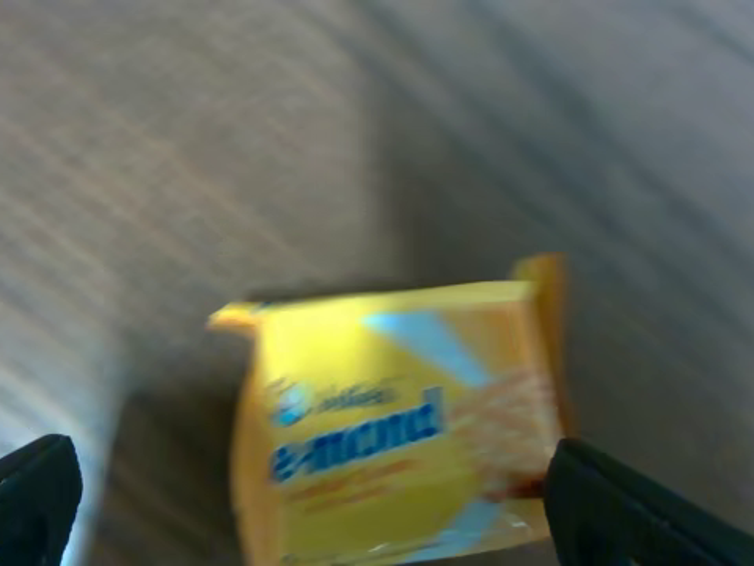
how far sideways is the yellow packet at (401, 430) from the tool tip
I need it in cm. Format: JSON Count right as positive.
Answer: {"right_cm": 1.9}
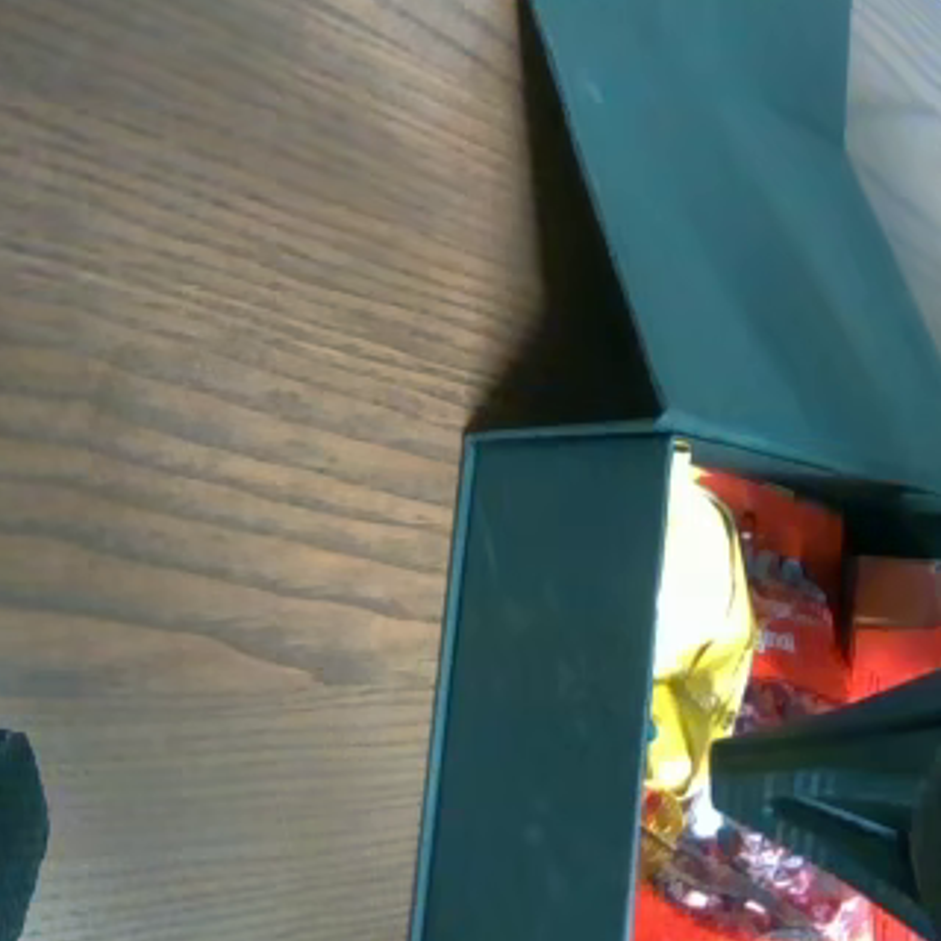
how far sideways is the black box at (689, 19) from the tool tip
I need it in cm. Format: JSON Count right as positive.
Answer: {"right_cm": 8.5}
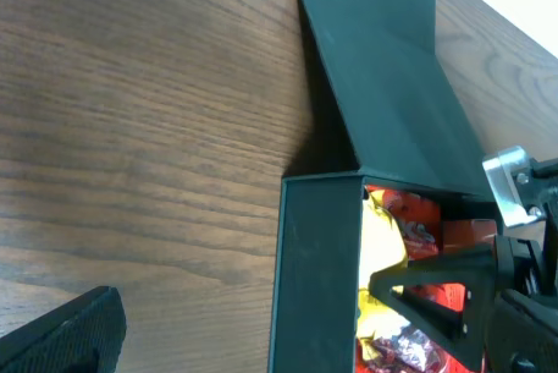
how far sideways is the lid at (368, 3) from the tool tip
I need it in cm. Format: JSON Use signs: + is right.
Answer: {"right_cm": 6.3}
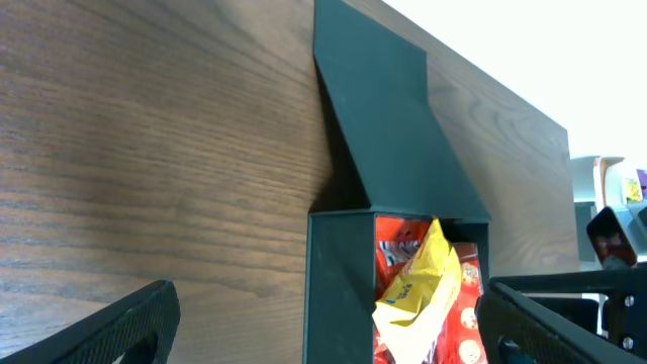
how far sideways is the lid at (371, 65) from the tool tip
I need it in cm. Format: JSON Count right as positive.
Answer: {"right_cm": 5.4}
